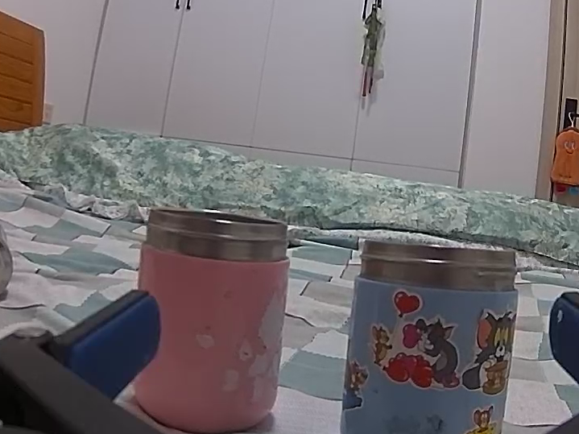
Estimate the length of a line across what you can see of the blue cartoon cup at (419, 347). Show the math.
Physical size ≈ 7.9 cm
Opposite edges: (348, 340), (511, 358)
Size in pixels = sqrt((511 - 348)^2 + (358 - 340)^2) = 164 px
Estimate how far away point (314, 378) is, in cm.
40.1
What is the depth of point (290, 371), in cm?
41.0
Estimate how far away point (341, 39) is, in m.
2.503
